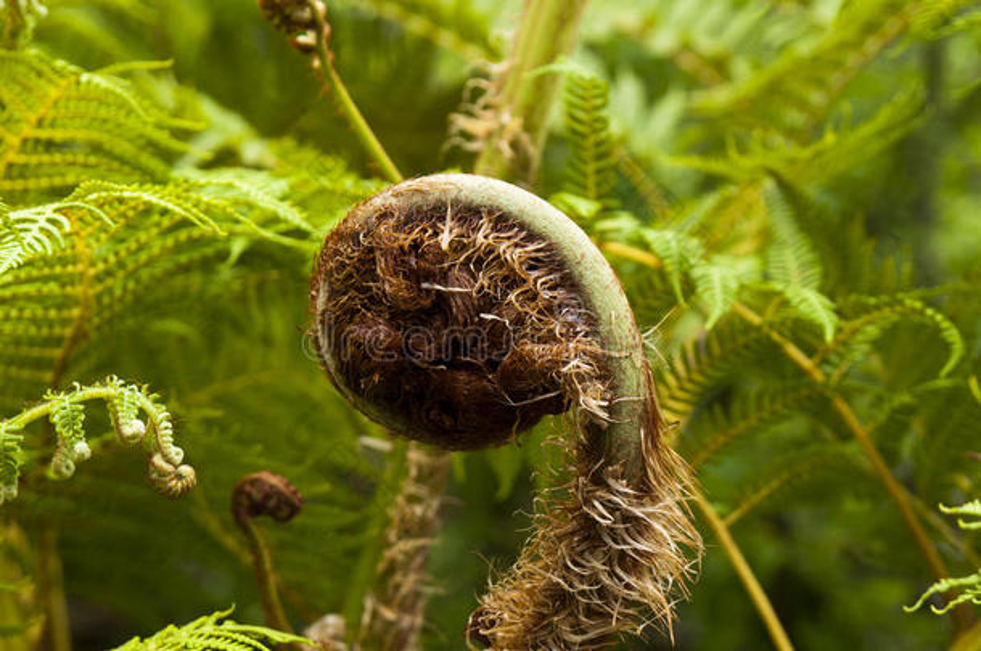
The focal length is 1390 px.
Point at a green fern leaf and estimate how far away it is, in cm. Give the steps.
Position in the image: (878, 323)
Edges: (817, 354), (954, 325)
Size in pixels = sqrt((954 - 817)**2 + (354 - 325)**2) = 140 px
Physical size ~ 6.4 cm
Depth = focal length * physical size / size in pixels = 1390 * 6.4 / 140 = 63.5 cm
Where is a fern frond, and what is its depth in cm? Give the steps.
Position in the image: (796, 264)
Edges: (766, 184), (825, 339)
Size in pixels = sqrt((825 - 766)**2 + (339 - 184)**2) = 166 px
Physical size ~ 8.1 cm
Depth = focal length * physical size / size in pixels = 1390 * 8.1 / 166 = 67.8 cm
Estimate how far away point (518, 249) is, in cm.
49.1
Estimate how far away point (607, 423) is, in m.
0.485
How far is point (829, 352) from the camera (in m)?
0.660
